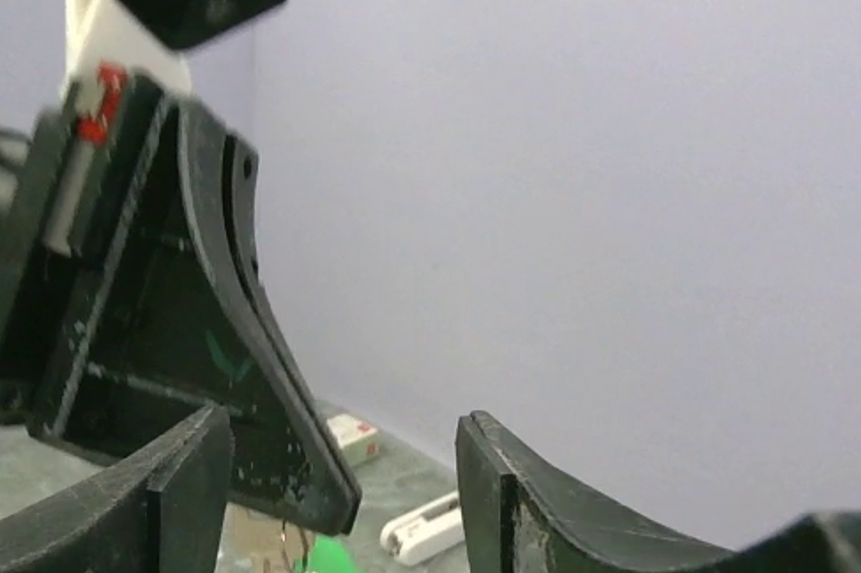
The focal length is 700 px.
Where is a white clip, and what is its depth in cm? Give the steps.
Pixel: (430, 529)
Opposite edges: (414, 509), (436, 553)
Apparent span = sqrt((436 - 414)^2 + (553 - 509)^2) = 49 px
Actual span ≈ 4.5 cm
Distance from the camera = focal length * actual span / apparent span = 700 * 4.5 / 49 = 64.3 cm
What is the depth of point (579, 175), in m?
0.62
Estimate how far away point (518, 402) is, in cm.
72.3
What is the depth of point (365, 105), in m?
0.78
